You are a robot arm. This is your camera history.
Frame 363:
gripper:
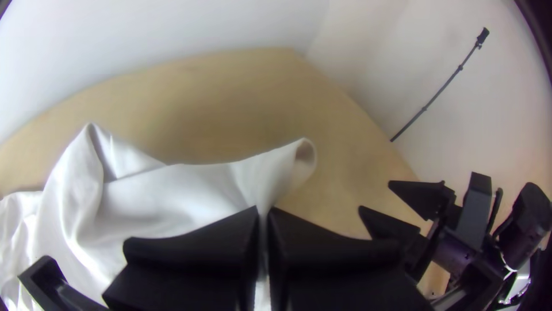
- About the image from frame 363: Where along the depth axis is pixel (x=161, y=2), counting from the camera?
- roughly 27.5cm
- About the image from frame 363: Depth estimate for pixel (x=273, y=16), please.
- roughly 49.6cm
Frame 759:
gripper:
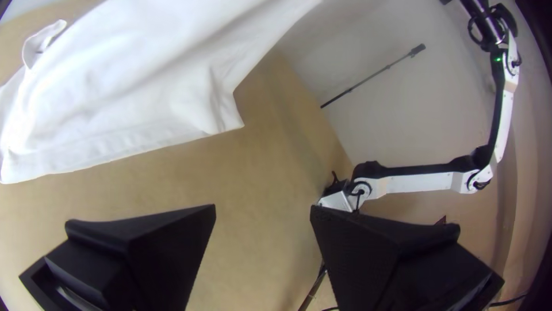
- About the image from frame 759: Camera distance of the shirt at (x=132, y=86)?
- roughly 21.8cm
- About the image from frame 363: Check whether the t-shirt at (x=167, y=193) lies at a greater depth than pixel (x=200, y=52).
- no
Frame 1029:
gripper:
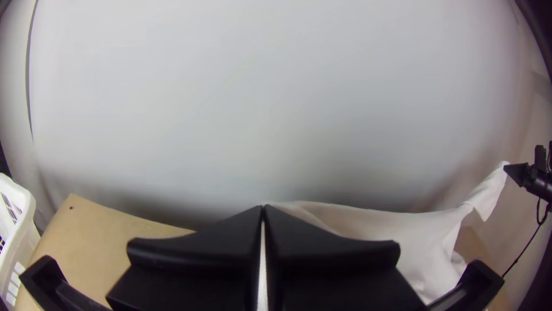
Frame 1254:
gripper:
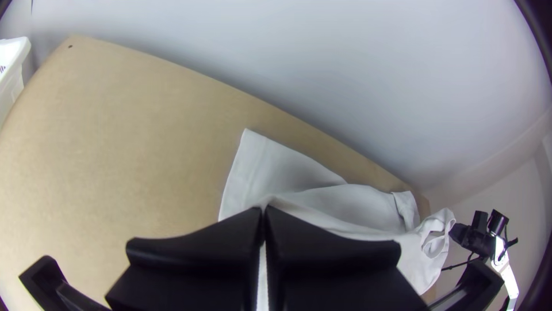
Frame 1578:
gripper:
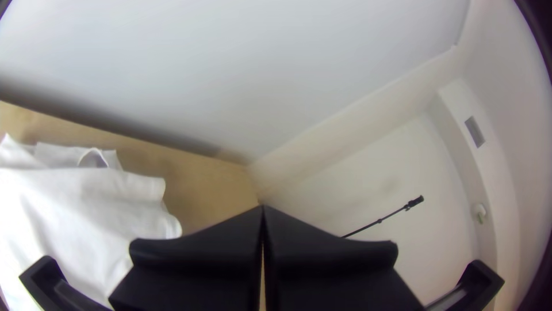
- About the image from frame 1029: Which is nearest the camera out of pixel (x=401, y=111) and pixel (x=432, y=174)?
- pixel (x=401, y=111)
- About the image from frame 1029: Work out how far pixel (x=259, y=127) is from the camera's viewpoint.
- roughly 30.5cm
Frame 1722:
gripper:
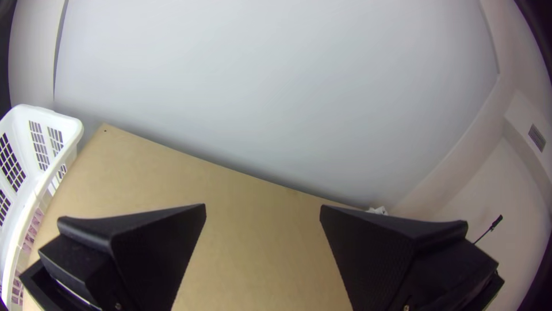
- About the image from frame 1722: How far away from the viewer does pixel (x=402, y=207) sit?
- roughly 106.9cm
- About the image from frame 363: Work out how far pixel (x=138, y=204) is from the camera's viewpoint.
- roughly 18.3cm
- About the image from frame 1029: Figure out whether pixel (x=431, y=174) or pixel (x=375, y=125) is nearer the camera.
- pixel (x=375, y=125)
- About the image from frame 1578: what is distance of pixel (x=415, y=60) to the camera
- roughly 57.8cm
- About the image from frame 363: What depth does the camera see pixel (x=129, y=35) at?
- roughly 28.7cm
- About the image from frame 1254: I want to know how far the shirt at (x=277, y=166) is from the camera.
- roughly 21.6cm
